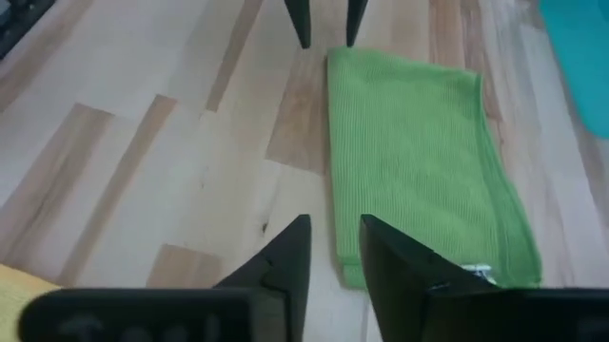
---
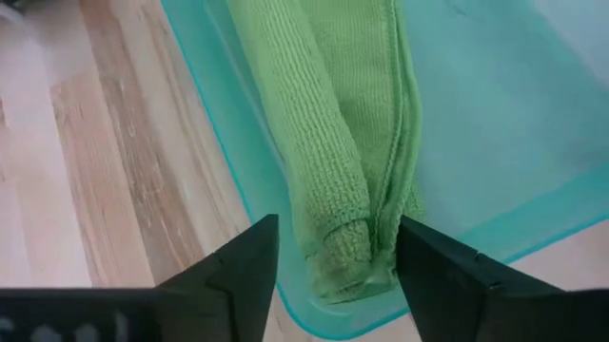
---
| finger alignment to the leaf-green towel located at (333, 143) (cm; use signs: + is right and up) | [+0.0, +2.6] |
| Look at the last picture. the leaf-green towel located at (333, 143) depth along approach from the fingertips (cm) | 1.3 |
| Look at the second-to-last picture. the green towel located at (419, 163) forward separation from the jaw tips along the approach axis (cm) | 14.5 |
